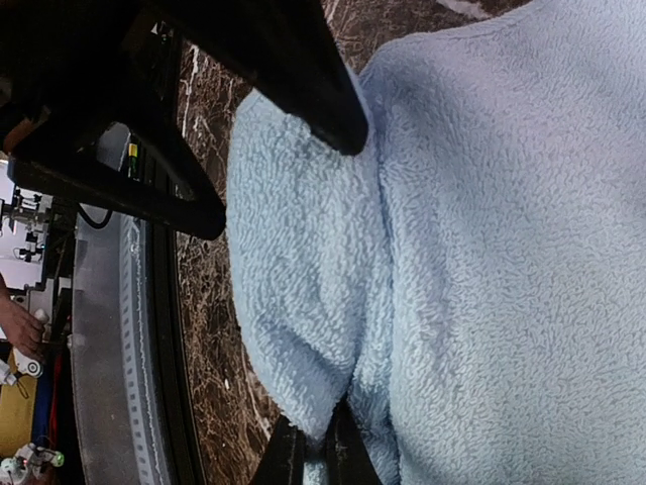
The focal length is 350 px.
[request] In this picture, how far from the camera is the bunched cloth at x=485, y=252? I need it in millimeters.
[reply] Estimated at 77 millimeters.
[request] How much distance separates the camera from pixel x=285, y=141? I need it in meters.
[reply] Estimated at 0.089 meters.
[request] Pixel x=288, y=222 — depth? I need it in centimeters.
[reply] It's about 8.7 centimeters away.
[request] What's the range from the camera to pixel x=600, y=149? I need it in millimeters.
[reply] I'd say 63 millimeters.
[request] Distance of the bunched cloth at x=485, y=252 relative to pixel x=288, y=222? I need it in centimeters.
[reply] Estimated: 4.9 centimeters.
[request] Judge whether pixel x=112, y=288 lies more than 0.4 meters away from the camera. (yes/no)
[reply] No.
